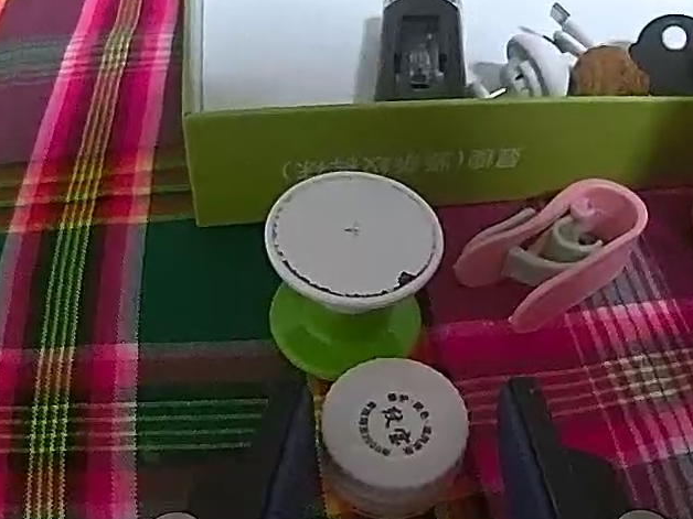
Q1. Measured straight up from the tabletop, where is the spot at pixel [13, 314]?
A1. It's 0.0 cm up.

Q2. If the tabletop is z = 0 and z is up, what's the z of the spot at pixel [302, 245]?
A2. Its height is 3.1 cm.

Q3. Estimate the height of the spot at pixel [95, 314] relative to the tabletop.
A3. It's 0.0 cm up.

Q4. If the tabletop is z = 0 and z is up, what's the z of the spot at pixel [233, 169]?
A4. It's 2.1 cm up.

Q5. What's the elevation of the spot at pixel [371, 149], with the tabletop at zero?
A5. It's 2.5 cm up.

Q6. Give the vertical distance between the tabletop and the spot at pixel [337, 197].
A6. It's 3.2 cm up.

